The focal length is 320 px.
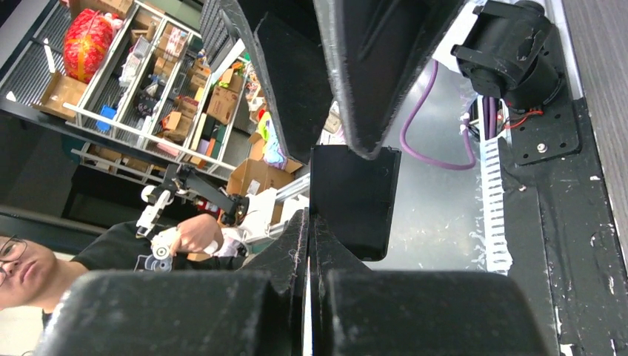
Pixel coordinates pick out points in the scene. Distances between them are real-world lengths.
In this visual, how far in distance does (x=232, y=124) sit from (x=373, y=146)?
3.949 m

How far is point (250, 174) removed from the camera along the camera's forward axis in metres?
2.674

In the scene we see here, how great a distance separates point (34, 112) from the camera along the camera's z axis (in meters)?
3.247

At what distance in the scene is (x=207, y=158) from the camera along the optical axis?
3585 mm

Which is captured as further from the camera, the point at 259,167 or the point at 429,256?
the point at 259,167

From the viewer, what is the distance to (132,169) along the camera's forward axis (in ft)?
12.350

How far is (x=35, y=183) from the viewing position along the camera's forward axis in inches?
138.88

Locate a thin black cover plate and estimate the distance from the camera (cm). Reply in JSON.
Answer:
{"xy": [355, 200], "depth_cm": 13.5}

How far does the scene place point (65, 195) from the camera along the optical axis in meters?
3.709

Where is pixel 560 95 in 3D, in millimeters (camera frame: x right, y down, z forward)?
(298, -102, 385)

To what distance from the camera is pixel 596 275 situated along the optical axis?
309 mm

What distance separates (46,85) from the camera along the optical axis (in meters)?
3.249

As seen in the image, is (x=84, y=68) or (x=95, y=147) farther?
(x=95, y=147)

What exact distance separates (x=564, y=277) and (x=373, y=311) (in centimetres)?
40.0

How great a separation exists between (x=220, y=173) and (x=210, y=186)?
295.7cm

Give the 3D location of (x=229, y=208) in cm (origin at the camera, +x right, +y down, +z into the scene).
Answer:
(-25.9, 8.9, 96.5)

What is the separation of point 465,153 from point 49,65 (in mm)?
4296

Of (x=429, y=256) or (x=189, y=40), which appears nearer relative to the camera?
(x=429, y=256)
